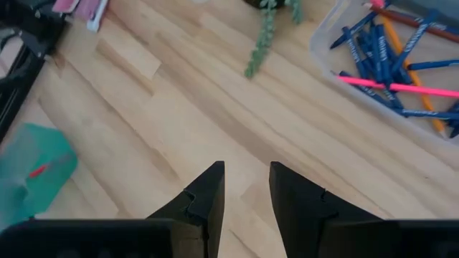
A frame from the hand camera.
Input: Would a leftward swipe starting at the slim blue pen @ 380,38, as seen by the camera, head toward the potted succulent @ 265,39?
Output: Yes
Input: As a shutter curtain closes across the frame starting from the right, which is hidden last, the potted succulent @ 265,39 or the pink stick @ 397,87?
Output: The potted succulent
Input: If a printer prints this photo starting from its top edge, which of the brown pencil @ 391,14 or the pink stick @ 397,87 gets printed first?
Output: The brown pencil
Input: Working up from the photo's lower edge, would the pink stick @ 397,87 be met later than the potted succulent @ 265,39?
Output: No
